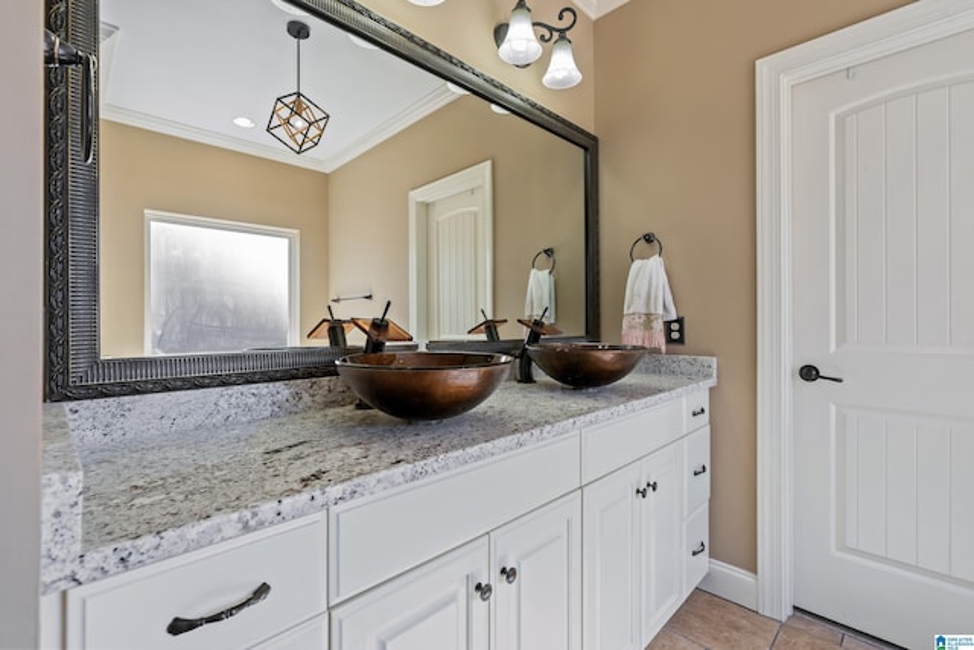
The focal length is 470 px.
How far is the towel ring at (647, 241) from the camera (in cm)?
206.4
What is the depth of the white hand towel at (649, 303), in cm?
194.1
